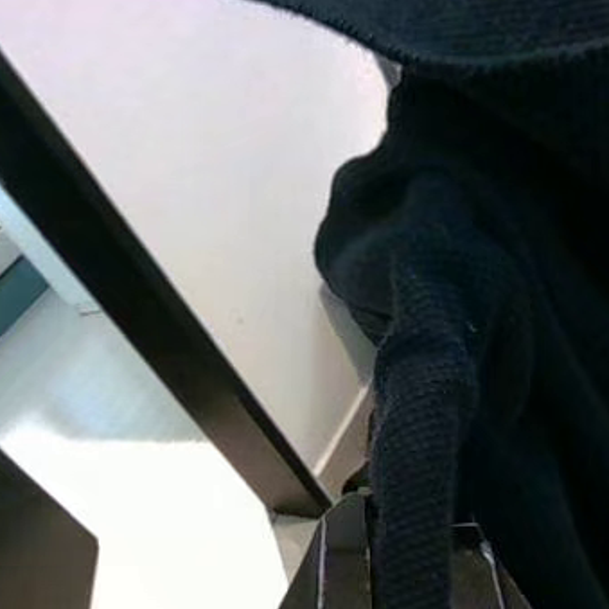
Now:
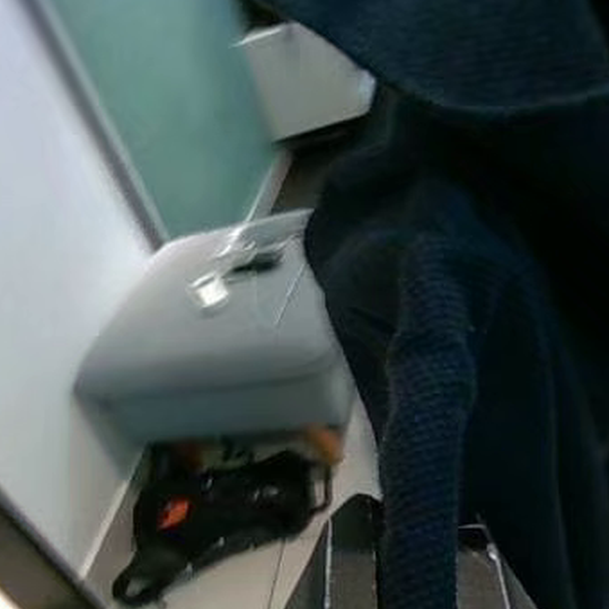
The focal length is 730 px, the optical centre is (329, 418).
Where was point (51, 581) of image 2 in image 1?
[285, 475]
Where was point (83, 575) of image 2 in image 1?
[316, 474]
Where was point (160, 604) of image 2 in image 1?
hidden
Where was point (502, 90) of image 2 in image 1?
on the gripper
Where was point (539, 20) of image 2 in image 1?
on the gripper
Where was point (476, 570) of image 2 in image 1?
on the gripper
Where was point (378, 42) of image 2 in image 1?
on the gripper
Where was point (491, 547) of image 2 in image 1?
on the gripper
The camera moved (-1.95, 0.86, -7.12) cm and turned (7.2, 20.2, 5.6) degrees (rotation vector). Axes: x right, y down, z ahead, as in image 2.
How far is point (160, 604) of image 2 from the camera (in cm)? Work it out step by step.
Match in image 1: hidden, so can't triangulate
Depth ≈ 120.3 cm
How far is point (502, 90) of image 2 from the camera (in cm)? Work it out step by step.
Match in image 1: it moves with the camera, so can't triangulate
Depth ≈ 9.7 cm
